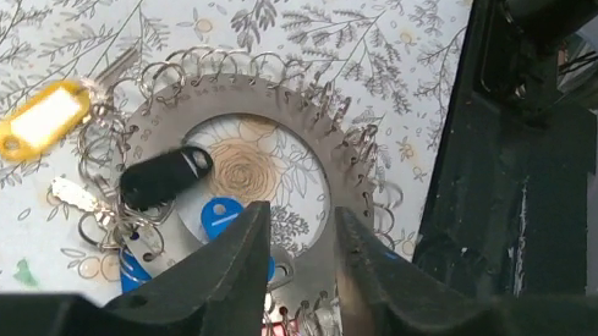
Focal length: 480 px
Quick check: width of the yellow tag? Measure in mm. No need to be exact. Looks like 24mm.
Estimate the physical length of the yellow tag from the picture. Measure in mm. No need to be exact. Probably 49mm.
